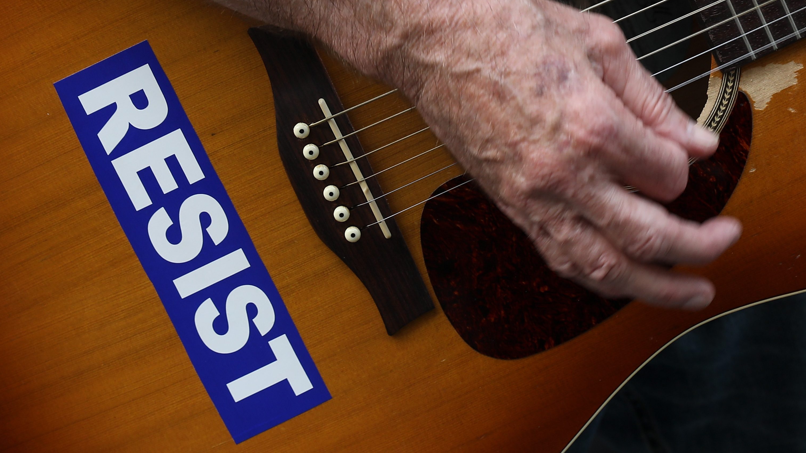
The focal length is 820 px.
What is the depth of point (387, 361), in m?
0.40
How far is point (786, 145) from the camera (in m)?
0.39
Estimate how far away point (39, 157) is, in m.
0.38
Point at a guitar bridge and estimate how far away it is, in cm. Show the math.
Location: (337, 178)
Edges: (266, 26), (406, 321)
Apparent span = sqrt((406 - 266)^2 + (321 - 26)^2) = 327 px
Physical span ≈ 15.3 cm
Depth = focal length * physical span / apparent span = 820 * 15.3 / 327 = 38.4 cm
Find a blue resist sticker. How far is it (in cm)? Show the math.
Location: (191, 241)
Edges: (99, 64), (283, 419)
Apparent span = sqrt((283 - 99)^2 + (419 - 64)^2) = 400 px
Physical span ≈ 18.8 cm
Depth = focal length * physical span / apparent span = 820 * 18.8 / 400 = 38.5 cm
